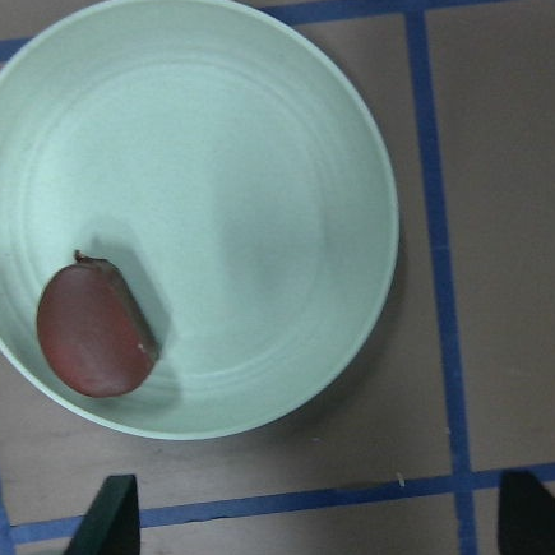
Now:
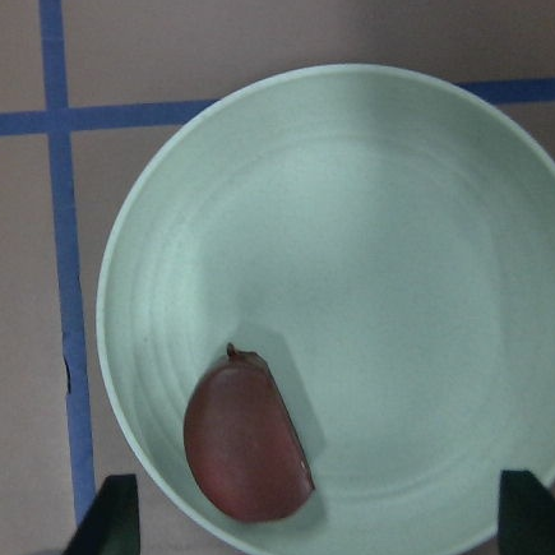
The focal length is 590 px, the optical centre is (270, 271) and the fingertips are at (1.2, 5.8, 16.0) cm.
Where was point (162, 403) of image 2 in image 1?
[28, 309]
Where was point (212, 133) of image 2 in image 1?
[43, 63]
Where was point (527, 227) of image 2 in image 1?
[332, 133]
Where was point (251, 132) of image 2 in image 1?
[82, 60]
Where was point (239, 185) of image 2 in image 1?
[79, 111]
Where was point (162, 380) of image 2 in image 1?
[27, 290]
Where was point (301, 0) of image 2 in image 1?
out of view
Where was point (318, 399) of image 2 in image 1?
[167, 298]
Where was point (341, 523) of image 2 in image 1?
[193, 400]
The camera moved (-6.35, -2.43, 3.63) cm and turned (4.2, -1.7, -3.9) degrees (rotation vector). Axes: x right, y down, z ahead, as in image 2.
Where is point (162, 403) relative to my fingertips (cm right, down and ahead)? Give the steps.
In image 1: (28, 309)
Lens distortion: small
With the camera's turn undone = (28, 309) rotated by (-4.2, 1.7, 3.9) degrees = (43, 336)
Parallax in x = 43 - 162 = -119 px
Pixels from centre = 43 - 270 = -227 px
Depth = (focal length * move right - pixels from centre * move ahead) / parallax = (590 * (-6.35) - (-227) * 3.63) / (-119) = (-3746.5 - (-824.01)) / (-119) = -2922.49 / (-119) = 24.6 cm
Right of the camera = (x - centre x) * depth / focal length = (162 - 270) * 24.6 / 590 = -4.5 cm
Down from the camera = (y - centre y) * depth / focal length = (403 - 271) * 24.6 / 590 = 5.5 cm
From the fingertips = (right, down, depth) - fingertips = (-4.5, 5.5, 24.6) - (1.2, 5.8, 16.0) = (-5.7, -0.3, 8.6) cm
Would closing now pinch that exact spot? no
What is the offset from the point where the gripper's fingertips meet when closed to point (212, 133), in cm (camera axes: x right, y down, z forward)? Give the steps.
In image 1: (43, 63)
Lens distortion: small
With the camera's turn undone = (43, 63) rotated by (-4.2, 1.7, 3.9) degrees = (81, 99)
Parallax in x = 81 - 212 = -131 px
Pixels from centre = 81 - 270 = -189 px
Depth = (focal length * move right - pixels from centre * move ahead) / parallax = (590 * (-6.35) - (-189) * 3.63) / (-131) = (-3746.5 - (-686.07)) / (-131) = -3060.43 / (-131) = 23.4 cm
Right of the camera = (x - centre x) * depth / focal length = (212 - 270) * 23.4 / 590 = -2.3 cm
Down from the camera = (y - centre y) * depth / focal length = (133 - 271) * 23.4 / 590 = -5.5 cm
From the fingertips = (right, down, depth) - fingertips = (-2.3, -5.5, 23.4) - (1.2, 5.8, 16.0) = (-3.5, -11.3, 7.4) cm
Would closing now pinch that exact spot? no
